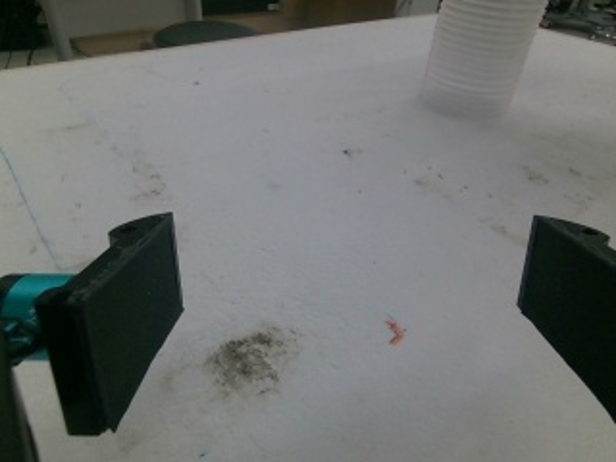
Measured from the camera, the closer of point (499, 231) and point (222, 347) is point (222, 347).
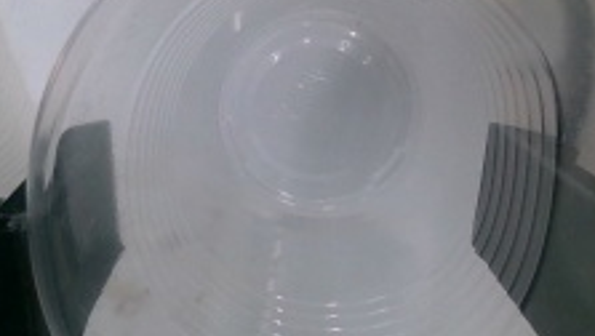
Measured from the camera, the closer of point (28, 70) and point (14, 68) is point (14, 68).
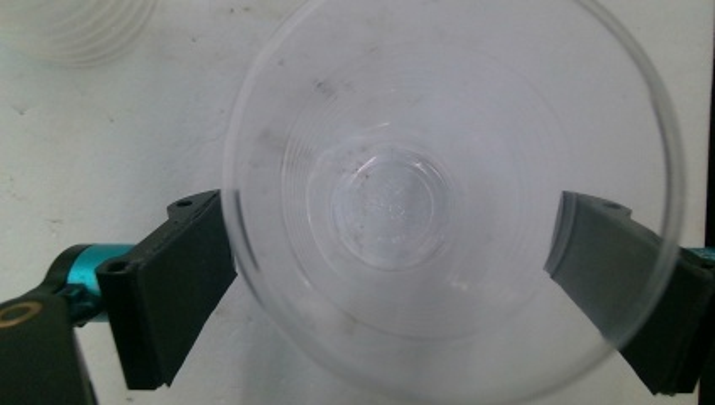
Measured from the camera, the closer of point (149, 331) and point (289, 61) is point (149, 331).
